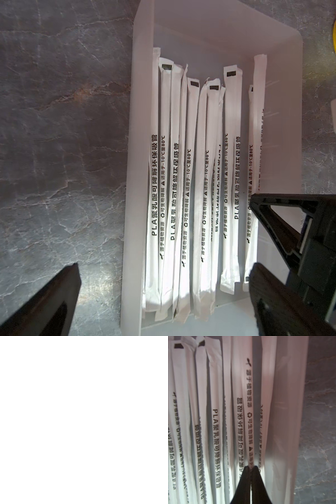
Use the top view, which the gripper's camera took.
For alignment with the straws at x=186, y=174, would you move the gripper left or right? right
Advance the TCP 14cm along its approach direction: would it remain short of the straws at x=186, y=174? no
